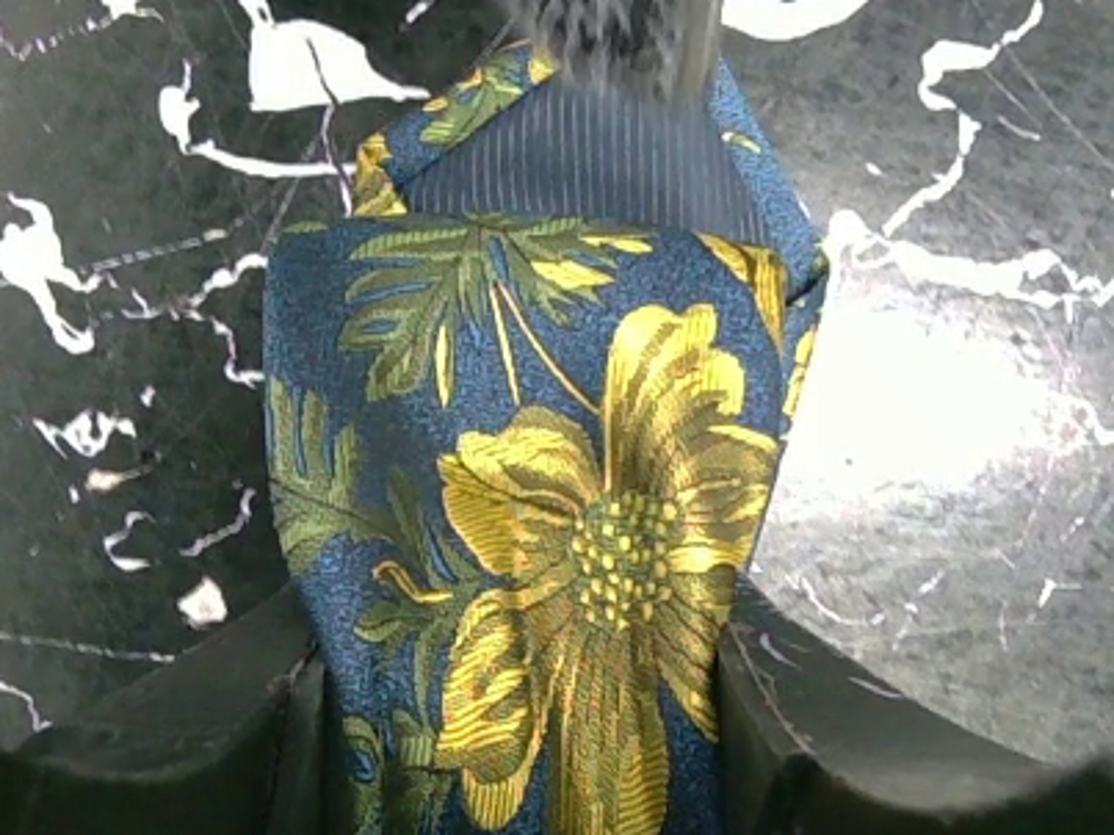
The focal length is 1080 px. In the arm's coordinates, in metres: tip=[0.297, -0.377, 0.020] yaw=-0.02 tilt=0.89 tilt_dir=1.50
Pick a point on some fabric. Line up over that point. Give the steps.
Fabric: pixel (532, 402)
Going straight down, the gripper lands at: (543, 550)
Offset right in the picture ≈ -0.003 m
Offset up in the picture ≈ 0.019 m
Picture right, in the arm's axes = (cos(yaw), sin(yaw)) = (cos(-0.02), sin(-0.02)) = (1.000, -0.020)
Picture up, in the arm's axes = (-sin(yaw), cos(yaw)) = (0.020, 1.000)
Move = offset right * picture right + offset up * picture up = -0.003 * (1.000, -0.020) + 0.019 * (0.020, 1.000) = (-0.003, 0.019) m
Goal = tip + move = (0.297, -0.377) + (-0.003, 0.019) = (0.294, -0.358) m
Distance to move = sqrt((-0.003)^2 + 0.019^2) = 0.019 m
Lined up already (within 0.02 m)? 0.019 < 0.02, so yes
